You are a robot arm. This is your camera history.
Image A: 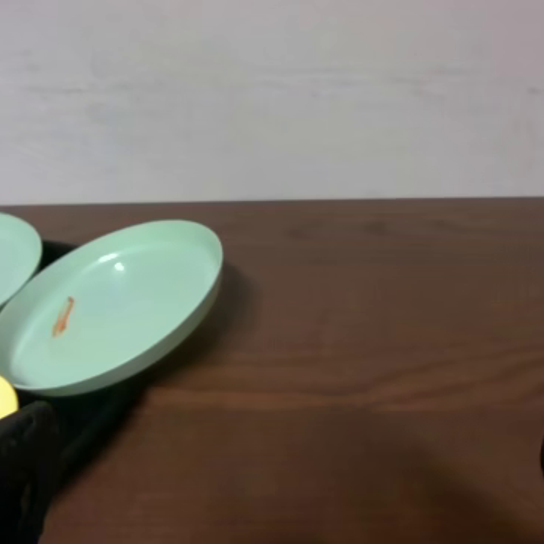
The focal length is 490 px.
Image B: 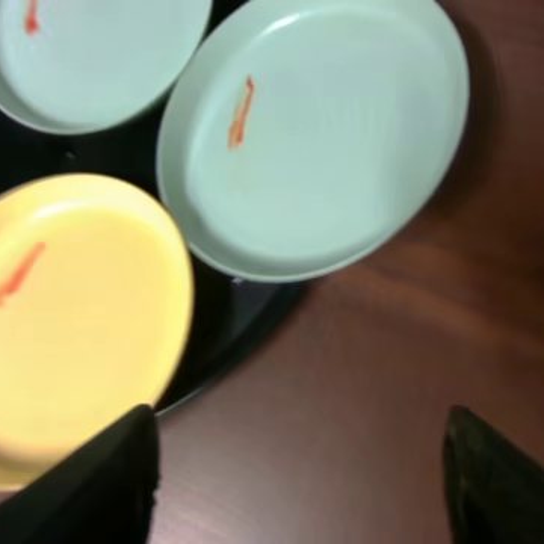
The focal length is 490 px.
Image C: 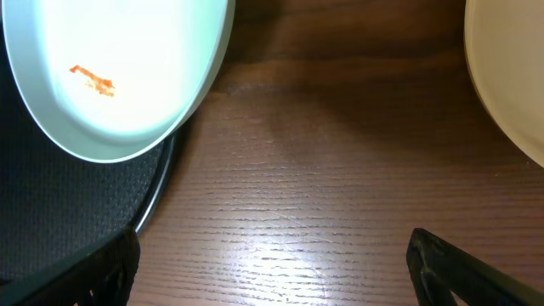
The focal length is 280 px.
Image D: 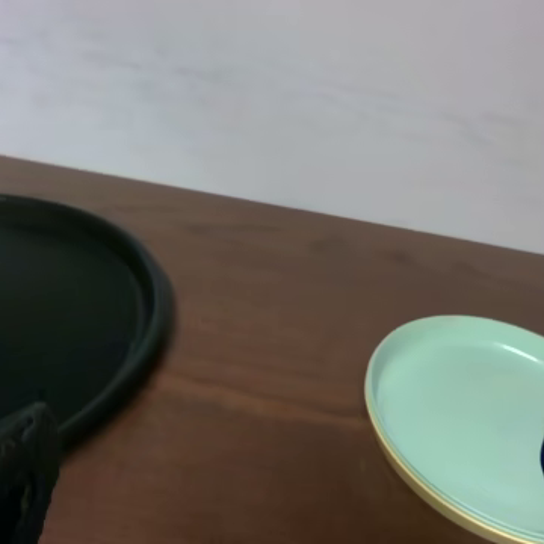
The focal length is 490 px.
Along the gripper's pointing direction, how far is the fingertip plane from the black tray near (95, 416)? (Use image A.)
16.3 cm.
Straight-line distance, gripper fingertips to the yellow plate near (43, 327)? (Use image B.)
25.8 cm.
